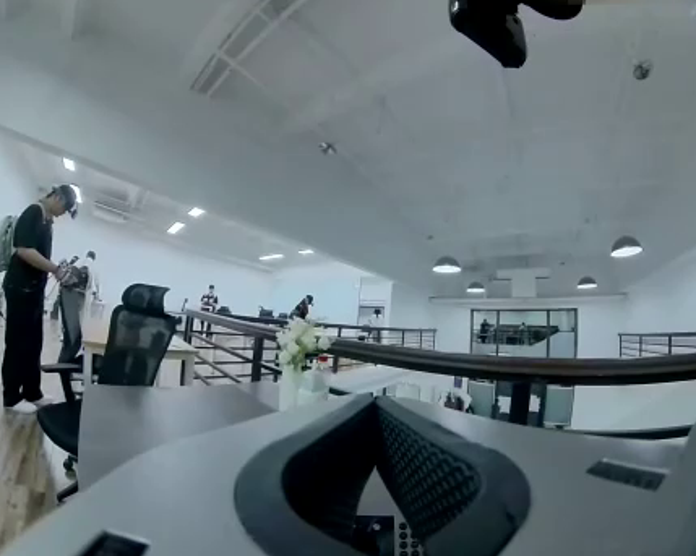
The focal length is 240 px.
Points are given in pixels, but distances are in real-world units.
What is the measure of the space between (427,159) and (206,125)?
10.198ft

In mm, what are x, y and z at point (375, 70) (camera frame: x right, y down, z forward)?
(241, -2211, 2118)

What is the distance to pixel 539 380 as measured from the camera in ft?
1.85

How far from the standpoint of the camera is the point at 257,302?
589.1cm

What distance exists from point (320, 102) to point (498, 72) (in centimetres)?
208.1

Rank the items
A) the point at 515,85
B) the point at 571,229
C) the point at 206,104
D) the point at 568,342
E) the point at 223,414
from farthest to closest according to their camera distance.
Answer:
the point at 568,342 > the point at 571,229 > the point at 206,104 > the point at 515,85 > the point at 223,414

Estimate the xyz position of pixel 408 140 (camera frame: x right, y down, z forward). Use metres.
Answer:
(0.832, -1.998, 3.169)

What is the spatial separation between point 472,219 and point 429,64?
386.5 cm

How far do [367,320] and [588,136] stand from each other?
16.994 ft

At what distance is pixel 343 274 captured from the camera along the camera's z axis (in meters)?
5.80

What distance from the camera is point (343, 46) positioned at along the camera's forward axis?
6.137 ft

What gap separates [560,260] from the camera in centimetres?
497.5

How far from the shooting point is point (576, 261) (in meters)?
4.89

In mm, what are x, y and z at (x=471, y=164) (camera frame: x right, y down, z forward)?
(1945, -1835, 3401)

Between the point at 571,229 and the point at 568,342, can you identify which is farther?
the point at 568,342

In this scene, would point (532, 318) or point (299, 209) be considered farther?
point (532, 318)

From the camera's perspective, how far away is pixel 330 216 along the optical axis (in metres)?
4.00

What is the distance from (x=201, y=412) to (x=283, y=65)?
120.07 inches

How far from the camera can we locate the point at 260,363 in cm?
146.3

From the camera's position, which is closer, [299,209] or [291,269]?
[299,209]

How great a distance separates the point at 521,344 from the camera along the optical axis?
17.431 feet

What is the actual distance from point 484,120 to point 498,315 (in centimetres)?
482.0

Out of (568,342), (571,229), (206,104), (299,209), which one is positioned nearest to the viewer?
(206,104)
